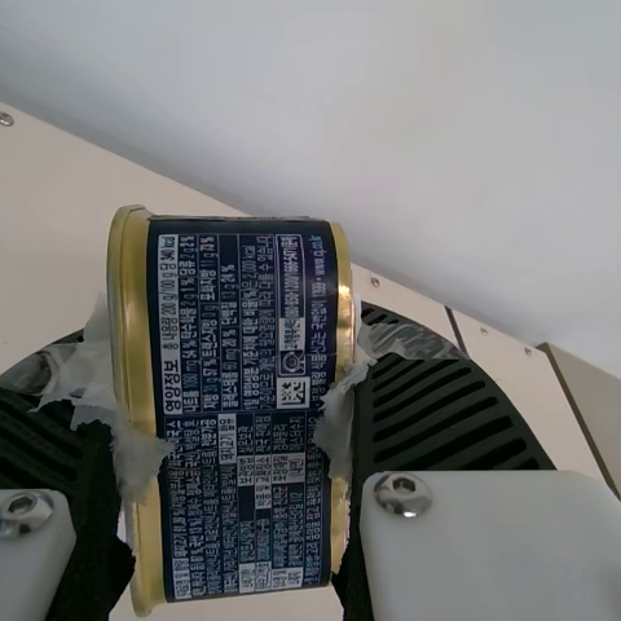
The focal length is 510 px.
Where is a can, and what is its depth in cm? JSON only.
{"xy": [227, 339], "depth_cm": 9.8}
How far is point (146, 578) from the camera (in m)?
0.104
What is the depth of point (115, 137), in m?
0.457
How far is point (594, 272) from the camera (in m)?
0.708
